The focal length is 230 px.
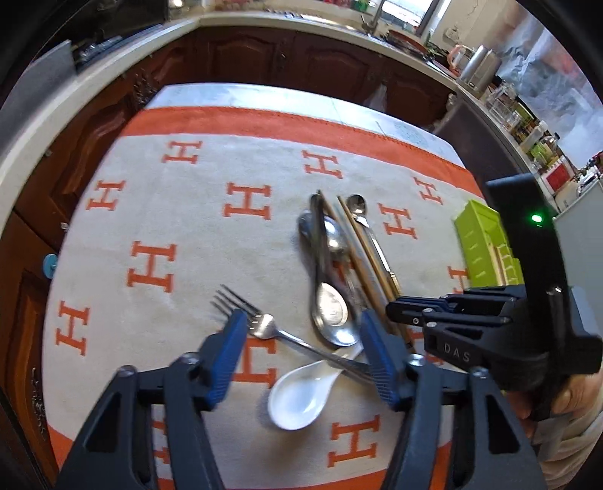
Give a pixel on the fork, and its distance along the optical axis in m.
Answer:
(263, 328), 0.174 m

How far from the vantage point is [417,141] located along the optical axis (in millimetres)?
386

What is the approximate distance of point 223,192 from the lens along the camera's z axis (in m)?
0.22

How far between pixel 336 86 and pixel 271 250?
0.88 metres

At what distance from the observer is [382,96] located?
0.75m

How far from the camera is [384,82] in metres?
0.70

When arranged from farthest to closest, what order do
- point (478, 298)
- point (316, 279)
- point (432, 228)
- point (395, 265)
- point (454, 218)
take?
point (454, 218) > point (432, 228) > point (395, 265) > point (316, 279) > point (478, 298)

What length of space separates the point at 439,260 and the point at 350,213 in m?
0.13

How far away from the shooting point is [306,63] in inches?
25.54

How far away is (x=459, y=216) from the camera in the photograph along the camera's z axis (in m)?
0.28

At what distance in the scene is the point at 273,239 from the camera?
8.33 inches

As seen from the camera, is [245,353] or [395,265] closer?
[245,353]

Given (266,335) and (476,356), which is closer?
(476,356)

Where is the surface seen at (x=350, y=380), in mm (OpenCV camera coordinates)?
(42, 104, 170)

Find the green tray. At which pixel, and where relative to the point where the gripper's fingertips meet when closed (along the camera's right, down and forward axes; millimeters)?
[479, 245], offset (237, -48, 109)

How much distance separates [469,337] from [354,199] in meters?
0.18

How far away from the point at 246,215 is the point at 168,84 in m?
0.63

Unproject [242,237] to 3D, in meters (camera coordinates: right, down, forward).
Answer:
(-0.052, -0.016, 0.205)

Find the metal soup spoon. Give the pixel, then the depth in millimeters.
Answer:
[332, 308], 194 millimeters

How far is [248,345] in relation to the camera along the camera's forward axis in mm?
167

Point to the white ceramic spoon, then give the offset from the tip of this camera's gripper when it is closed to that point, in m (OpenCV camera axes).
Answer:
(301, 395), offset (0.002, 0.067, 0.016)
